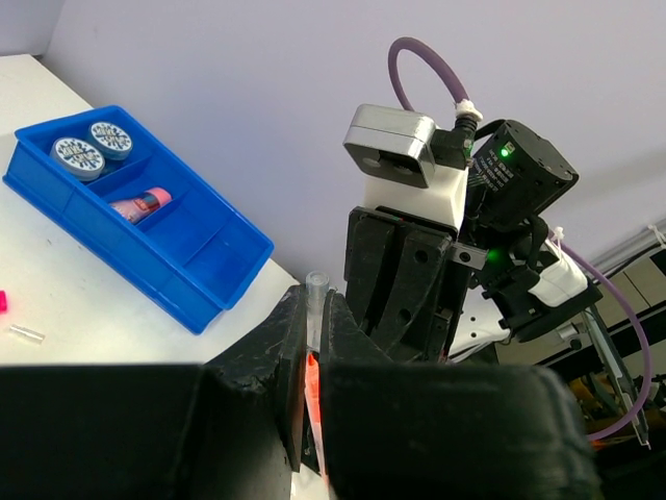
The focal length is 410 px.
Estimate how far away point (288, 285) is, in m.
0.829
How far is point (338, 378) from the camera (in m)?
0.034
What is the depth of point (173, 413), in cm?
3.3
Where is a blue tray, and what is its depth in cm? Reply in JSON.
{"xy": [195, 254], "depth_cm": 67.2}
